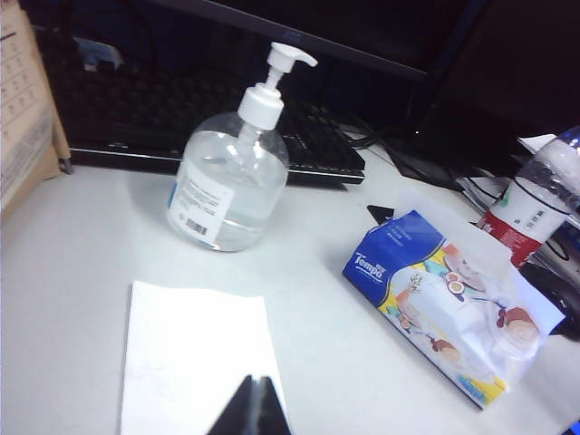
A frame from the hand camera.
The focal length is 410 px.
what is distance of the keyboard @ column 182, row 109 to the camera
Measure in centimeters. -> 43.0 cm
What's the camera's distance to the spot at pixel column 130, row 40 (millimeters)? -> 528 mm
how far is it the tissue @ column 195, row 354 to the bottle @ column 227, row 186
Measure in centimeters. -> 11.9 cm
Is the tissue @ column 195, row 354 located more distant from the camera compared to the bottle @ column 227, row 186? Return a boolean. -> false
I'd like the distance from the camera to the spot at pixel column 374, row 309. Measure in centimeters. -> 36.8 cm
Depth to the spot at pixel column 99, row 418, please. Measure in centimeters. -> 20.9 cm
